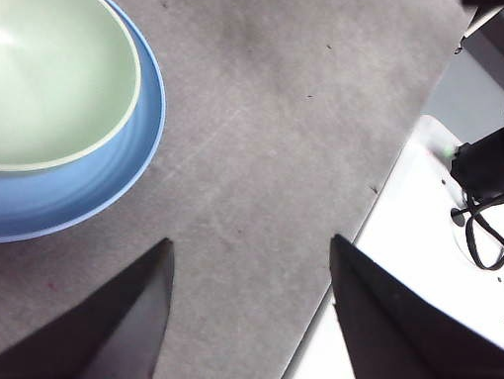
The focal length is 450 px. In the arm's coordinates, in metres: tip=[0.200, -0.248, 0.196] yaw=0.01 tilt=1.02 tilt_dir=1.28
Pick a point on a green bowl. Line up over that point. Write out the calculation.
Green bowl: at (36, 67)
Spot straight below the gripper: (121, 353)
Offset right in the picture ≈ -0.086 m
Offset up in the picture ≈ 0.160 m
Picture right, in the arm's axes = (cos(yaw), sin(yaw)) = (cos(0.01), sin(0.01)) = (1.000, 0.010)
Picture up, in the arm's axes = (-sin(yaw), cos(yaw)) = (-0.010, 1.000)
Move = offset right · picture right + offset up · picture up = -0.086 · (1.000, 0.010) + 0.160 · (-0.010, 1.000) = (-0.088, 0.159) m
New position = tip + move = (0.200, -0.248) + (-0.088, 0.159) = (0.112, -0.089) m
Length of the move = √((-0.088)² + 0.159²) = 0.182 m
Lined up to begin with (within 0.02 m)? 0.182 ≥ 0.02, so no
